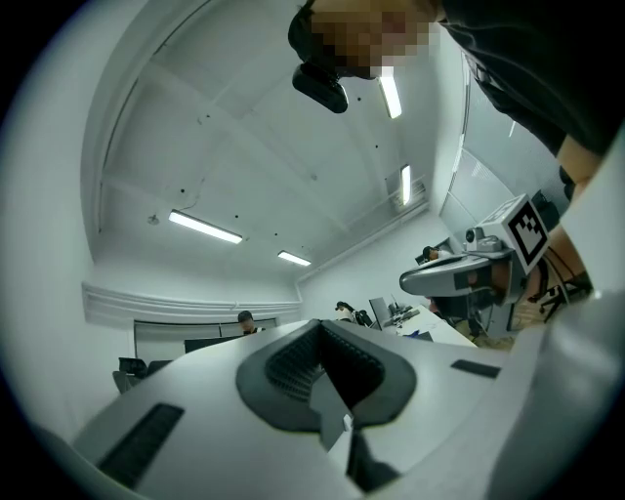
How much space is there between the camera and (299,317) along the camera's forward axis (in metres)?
4.500

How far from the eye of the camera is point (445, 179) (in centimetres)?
223.0

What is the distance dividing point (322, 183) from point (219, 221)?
7.025ft

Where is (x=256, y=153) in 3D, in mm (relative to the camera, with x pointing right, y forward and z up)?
(-826, 1765, 1372)

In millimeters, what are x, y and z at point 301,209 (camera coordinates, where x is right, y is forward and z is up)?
(-307, 3117, 916)

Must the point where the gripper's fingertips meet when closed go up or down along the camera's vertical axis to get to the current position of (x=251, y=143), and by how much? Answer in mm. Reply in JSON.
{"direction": "up", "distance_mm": 1500}

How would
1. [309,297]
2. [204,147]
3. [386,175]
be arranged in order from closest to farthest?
[204,147], [386,175], [309,297]

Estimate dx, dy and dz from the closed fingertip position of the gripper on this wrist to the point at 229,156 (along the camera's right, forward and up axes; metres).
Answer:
(-1.231, 1.597, 1.401)

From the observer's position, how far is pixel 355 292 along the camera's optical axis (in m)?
3.956

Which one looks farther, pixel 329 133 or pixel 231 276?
pixel 231 276

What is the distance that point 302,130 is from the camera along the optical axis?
5.893 feet

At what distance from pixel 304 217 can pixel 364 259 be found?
82.55 inches

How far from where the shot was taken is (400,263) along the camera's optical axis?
3633 mm

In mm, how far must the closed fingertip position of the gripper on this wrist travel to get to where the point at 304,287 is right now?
4783

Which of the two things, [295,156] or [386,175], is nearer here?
[295,156]

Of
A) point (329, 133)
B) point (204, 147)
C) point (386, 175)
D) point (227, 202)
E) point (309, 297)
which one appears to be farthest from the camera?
point (309, 297)

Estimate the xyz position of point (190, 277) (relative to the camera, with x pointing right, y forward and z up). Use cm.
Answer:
(-246.3, 239.7, -51.8)

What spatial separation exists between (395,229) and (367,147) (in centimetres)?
242.7

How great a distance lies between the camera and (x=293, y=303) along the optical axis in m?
4.198

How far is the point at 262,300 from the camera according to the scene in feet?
11.686

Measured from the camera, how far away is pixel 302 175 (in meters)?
2.454

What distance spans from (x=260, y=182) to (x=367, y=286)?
3550 mm

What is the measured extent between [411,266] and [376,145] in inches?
118.02

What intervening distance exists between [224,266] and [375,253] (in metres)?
3.971

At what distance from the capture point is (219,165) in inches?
68.57

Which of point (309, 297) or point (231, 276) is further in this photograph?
point (309, 297)

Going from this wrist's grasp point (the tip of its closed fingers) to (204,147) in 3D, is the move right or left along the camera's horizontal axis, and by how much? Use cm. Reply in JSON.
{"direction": "left", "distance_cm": 148.0}
